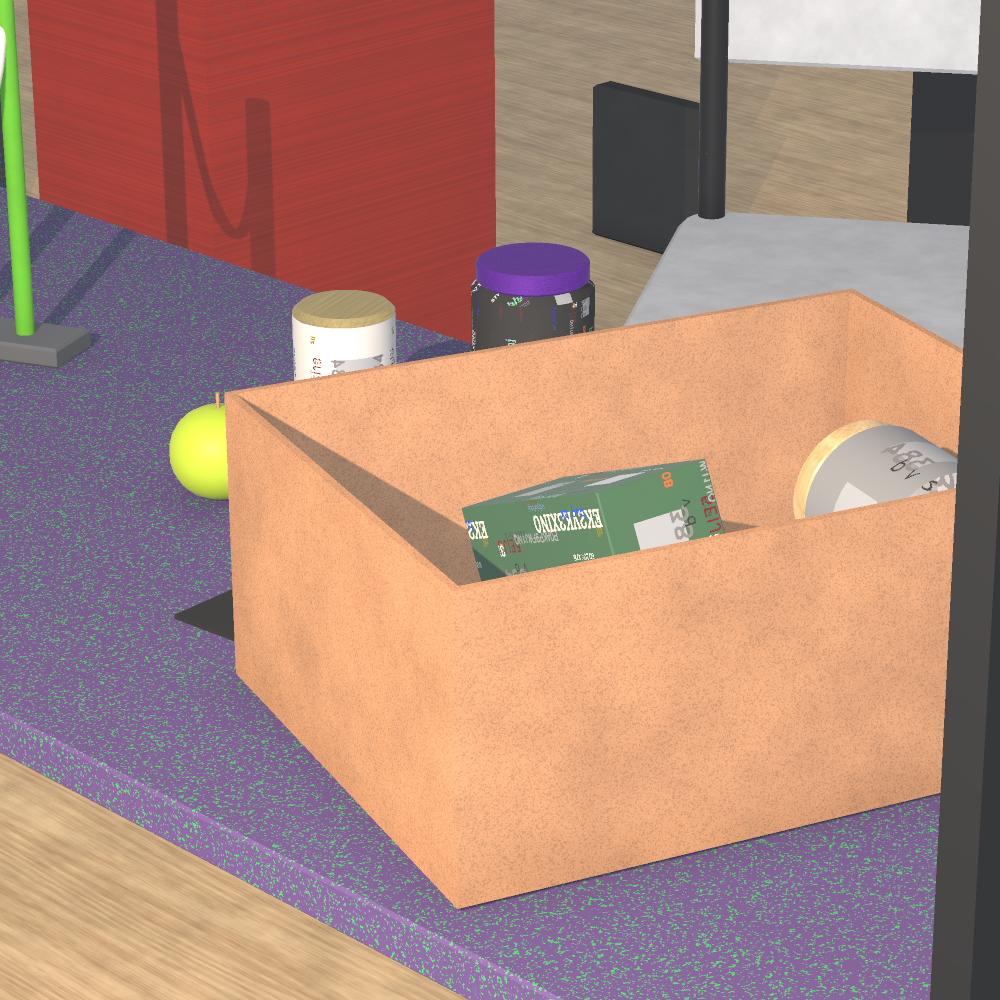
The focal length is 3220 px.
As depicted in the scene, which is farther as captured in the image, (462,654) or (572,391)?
(572,391)

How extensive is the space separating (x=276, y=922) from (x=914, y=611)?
4.451 ft

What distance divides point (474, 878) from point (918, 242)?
1.76m

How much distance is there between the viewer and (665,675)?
158.3 centimetres

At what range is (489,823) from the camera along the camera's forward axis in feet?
5.14

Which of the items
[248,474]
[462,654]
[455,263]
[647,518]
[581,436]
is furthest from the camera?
[455,263]

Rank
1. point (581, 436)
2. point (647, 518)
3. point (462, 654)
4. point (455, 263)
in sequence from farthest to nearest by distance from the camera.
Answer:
1. point (455, 263)
2. point (581, 436)
3. point (647, 518)
4. point (462, 654)

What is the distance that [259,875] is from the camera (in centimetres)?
165.0

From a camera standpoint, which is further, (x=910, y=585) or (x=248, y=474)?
(x=248, y=474)

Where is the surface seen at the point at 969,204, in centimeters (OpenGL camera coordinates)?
(62.7, 39.5, -429.9)

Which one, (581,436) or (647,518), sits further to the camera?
(581,436)

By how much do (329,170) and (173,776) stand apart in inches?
58.86

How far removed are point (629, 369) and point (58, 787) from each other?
4.629 ft

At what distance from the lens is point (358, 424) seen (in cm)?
180.1

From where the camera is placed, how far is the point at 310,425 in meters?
1.79

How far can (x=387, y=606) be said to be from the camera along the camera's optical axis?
1.59m

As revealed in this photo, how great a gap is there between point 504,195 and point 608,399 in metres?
3.12

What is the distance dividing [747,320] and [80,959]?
1187mm

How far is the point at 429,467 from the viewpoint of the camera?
183.1 centimetres

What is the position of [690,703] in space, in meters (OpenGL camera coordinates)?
(0.094, -0.101, -1.595)

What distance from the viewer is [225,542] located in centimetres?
201.0

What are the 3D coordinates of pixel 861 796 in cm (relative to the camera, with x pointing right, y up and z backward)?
(18.7, -15.3, -166.4)

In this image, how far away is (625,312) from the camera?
14.564 feet
